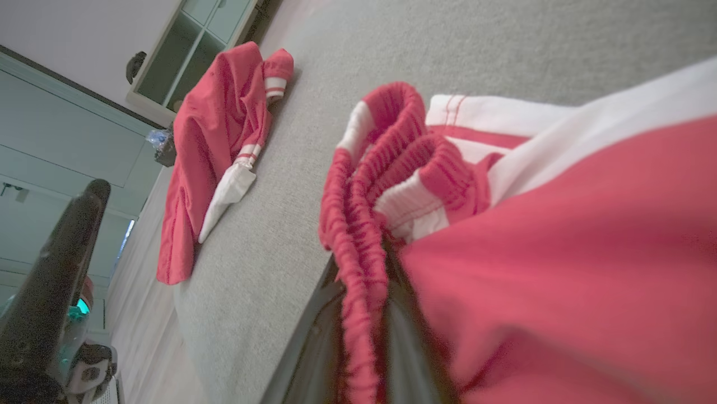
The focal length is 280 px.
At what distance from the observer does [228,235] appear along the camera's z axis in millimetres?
279

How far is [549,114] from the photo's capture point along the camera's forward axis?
0.102 metres

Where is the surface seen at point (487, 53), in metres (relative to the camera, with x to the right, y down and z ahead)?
(0.067, -0.089, 0.141)

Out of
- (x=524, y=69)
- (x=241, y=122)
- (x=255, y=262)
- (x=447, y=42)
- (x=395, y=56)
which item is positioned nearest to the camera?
(x=524, y=69)

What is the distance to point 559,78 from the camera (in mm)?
110

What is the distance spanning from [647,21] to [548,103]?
0.043 m

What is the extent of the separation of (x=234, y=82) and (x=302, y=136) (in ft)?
0.309

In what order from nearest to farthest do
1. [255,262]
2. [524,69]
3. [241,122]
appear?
[524,69] < [255,262] < [241,122]

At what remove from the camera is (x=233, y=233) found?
0.271 metres

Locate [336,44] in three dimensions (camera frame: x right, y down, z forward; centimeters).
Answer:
(-2.1, -16.9, 25.6)

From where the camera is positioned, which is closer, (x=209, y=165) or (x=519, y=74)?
(x=519, y=74)

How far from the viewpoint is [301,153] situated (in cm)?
22.6

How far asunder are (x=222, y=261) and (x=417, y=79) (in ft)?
0.779

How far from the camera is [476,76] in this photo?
0.140 metres

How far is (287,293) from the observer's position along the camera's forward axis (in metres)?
0.183

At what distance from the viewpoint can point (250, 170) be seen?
28.2cm

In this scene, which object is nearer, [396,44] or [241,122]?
[396,44]

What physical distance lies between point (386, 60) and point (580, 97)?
0.428ft

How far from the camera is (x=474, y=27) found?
154mm

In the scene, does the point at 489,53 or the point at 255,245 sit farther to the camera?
the point at 255,245

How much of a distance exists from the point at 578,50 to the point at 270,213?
8.43 inches

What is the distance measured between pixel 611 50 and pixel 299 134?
0.205 metres

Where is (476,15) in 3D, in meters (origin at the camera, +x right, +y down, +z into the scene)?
(0.069, -0.122, 0.157)
